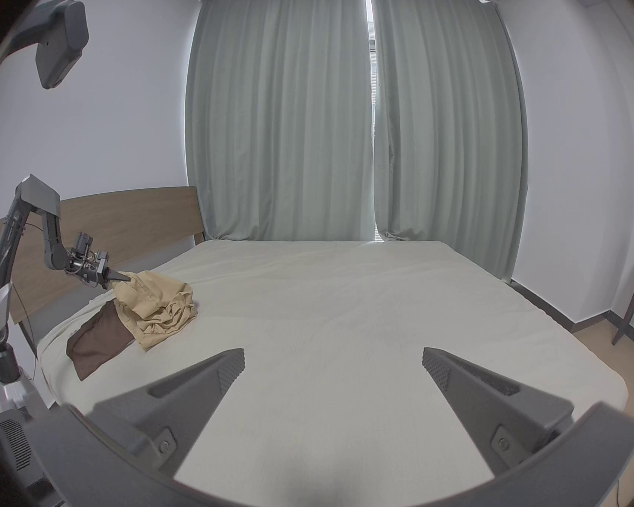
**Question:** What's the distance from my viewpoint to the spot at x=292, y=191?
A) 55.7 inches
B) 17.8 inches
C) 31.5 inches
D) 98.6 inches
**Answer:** A

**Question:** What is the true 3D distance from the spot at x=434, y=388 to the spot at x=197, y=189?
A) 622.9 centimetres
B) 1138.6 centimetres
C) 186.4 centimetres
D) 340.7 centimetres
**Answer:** C

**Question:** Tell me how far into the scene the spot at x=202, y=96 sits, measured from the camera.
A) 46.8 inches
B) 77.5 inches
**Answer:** A

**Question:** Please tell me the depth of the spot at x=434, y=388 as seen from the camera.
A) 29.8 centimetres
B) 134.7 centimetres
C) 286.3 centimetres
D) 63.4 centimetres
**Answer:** A

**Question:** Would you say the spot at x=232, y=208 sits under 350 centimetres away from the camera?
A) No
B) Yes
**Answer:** B

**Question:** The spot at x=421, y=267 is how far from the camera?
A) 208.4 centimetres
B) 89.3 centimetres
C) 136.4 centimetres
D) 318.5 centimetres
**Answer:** B

